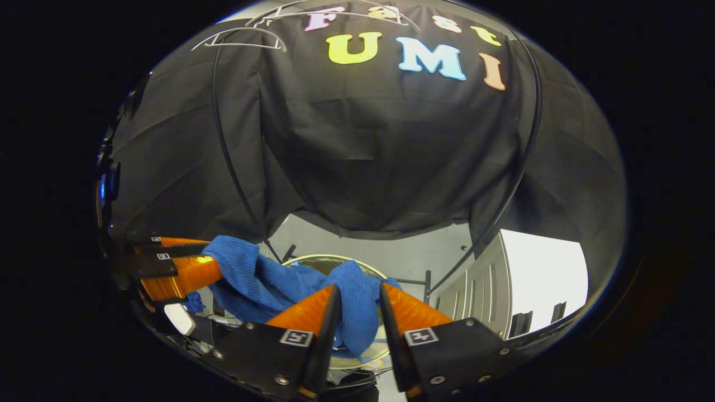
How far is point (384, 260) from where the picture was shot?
1167mm

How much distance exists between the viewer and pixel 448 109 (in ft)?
2.218

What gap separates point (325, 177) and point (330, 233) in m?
0.554

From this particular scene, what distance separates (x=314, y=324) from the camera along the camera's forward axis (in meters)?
0.080

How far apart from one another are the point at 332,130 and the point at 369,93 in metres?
0.292

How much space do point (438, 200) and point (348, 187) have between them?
585mm

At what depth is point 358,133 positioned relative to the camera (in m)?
0.837

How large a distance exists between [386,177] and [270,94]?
0.885 meters

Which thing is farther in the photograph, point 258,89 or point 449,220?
point 449,220

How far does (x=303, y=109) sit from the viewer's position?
79.8 cm

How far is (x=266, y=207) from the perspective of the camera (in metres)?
1.188

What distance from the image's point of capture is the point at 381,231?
1.282m

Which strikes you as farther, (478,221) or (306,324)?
(478,221)

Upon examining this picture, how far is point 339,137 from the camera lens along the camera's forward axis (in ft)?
2.819

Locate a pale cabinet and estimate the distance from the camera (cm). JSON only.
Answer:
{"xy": [480, 290], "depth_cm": 35.4}

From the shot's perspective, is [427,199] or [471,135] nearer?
[471,135]

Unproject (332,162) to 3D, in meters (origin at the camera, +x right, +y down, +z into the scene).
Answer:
(-0.141, -0.263, 0.932)

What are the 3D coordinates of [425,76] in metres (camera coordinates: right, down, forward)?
(0.315, -0.687, 0.587)
